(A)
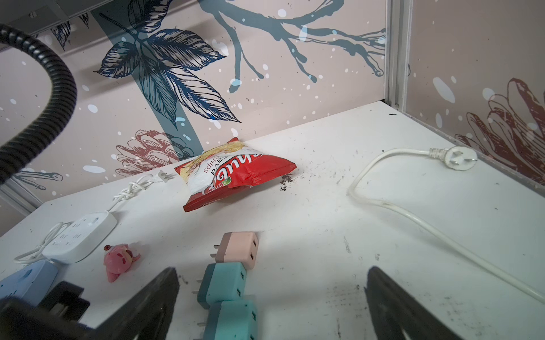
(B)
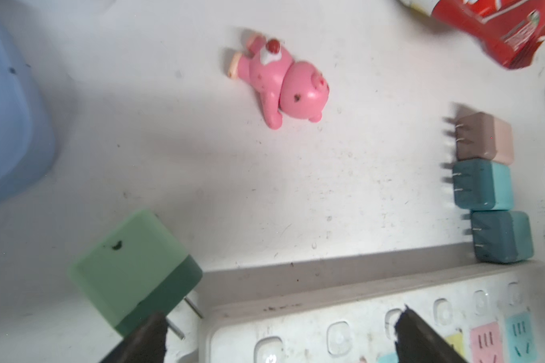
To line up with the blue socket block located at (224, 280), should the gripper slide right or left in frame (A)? left
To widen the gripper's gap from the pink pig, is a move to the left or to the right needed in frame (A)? right
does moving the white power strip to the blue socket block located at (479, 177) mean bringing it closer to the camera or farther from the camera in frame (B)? farther
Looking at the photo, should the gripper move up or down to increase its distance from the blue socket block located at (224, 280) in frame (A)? up
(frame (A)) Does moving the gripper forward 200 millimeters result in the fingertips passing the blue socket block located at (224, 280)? Yep
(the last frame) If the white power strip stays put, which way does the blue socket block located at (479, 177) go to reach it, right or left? left
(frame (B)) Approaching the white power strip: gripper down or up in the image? down
